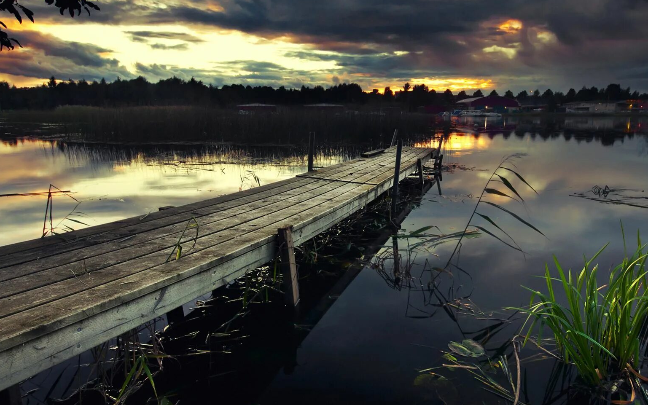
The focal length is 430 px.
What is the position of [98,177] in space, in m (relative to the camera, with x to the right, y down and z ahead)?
(-5.80, -0.66, 11.81)

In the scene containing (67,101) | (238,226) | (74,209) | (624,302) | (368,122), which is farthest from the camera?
(67,101)

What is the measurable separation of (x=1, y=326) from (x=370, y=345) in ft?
8.71

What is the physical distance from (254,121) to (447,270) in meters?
18.8

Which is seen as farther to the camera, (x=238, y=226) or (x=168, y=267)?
(x=238, y=226)

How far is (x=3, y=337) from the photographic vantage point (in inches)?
84.5

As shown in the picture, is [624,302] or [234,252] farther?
[234,252]

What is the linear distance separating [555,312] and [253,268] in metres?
2.56

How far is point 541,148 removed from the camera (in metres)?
20.7

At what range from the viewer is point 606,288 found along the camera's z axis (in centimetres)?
484

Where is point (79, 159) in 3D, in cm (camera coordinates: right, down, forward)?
(-787, -141, 1487)

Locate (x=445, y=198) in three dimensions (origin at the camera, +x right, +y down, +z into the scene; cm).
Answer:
(300, -9, 1016)

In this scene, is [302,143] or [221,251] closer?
[221,251]

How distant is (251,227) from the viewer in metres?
4.39

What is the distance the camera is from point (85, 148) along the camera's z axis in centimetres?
1719

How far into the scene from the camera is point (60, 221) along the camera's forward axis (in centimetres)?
781

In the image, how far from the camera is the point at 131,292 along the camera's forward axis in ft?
8.99

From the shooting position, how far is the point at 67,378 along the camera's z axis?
3.53 m

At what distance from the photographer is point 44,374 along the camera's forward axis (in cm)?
357

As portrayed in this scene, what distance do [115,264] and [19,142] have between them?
68.3 ft

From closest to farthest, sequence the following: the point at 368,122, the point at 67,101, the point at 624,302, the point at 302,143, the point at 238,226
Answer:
the point at 624,302 < the point at 238,226 < the point at 302,143 < the point at 368,122 < the point at 67,101

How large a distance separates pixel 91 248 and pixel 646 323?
496 cm

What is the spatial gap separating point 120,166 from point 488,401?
1285 centimetres
